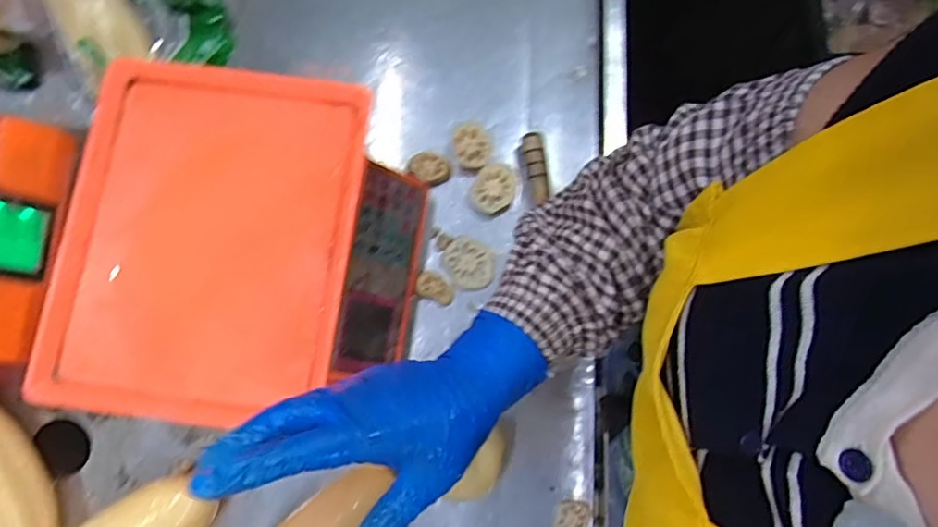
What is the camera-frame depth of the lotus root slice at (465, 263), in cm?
61.1
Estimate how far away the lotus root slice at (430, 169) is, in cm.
62.8
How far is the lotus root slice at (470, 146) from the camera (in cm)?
62.7
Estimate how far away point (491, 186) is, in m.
0.617
